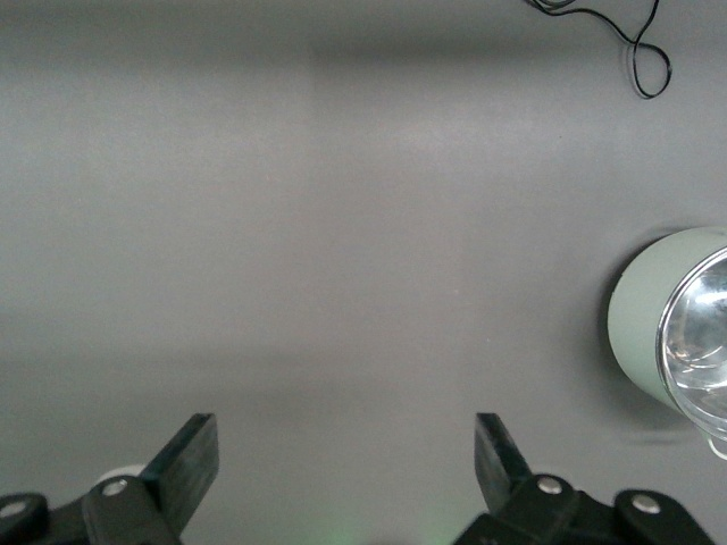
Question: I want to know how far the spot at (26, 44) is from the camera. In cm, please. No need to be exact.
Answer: 59 cm

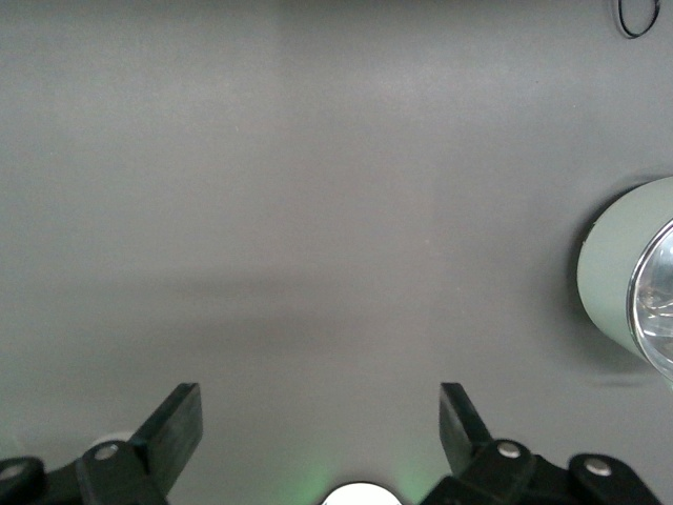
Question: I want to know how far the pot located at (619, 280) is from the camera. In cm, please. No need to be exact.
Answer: 48 cm

